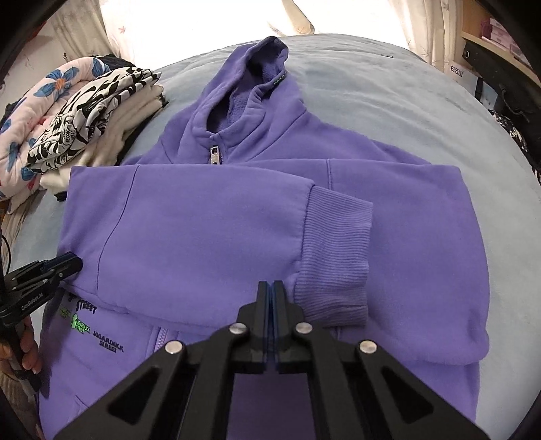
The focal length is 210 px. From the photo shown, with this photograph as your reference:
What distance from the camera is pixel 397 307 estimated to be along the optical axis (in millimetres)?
108

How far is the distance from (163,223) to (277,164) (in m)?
0.112

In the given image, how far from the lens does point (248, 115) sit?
213 mm

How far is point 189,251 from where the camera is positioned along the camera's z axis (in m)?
0.145

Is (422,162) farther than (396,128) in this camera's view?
No

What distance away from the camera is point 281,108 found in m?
0.211

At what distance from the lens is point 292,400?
0.092m

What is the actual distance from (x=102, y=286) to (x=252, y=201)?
16.1cm

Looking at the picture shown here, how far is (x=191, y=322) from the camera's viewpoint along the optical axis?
0.404 ft

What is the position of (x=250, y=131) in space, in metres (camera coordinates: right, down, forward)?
(-0.022, -0.111, 0.209)

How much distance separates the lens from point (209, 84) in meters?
0.288

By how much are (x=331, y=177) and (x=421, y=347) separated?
146 millimetres

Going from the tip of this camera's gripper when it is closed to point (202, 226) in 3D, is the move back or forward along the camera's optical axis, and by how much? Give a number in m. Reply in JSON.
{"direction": "forward", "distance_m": 0.022}

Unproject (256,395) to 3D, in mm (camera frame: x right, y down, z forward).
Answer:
(-9, 99, 96)

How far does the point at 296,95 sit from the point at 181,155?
0.515 ft

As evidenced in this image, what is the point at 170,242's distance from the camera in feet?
0.489

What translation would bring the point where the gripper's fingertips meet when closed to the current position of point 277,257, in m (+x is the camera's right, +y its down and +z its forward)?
(0.003, -0.021, 0.002)

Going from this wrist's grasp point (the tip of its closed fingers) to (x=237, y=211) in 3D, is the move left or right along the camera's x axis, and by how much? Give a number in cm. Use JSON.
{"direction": "left", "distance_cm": 2.6}

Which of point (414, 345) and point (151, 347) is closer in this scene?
point (414, 345)

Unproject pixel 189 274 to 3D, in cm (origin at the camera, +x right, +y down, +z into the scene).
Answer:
(-5.9, 3.0, 13.9)

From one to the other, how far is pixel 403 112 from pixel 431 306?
0.277 metres

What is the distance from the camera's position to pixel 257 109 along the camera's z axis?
0.738ft

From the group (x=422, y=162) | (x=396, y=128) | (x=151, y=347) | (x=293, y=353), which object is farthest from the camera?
(x=396, y=128)

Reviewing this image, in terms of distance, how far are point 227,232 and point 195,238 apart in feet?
0.086

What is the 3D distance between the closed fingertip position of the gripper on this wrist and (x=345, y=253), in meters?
0.053

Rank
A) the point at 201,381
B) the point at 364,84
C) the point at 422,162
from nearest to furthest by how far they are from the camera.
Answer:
1. the point at 201,381
2. the point at 422,162
3. the point at 364,84

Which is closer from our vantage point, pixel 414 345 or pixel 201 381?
pixel 201 381
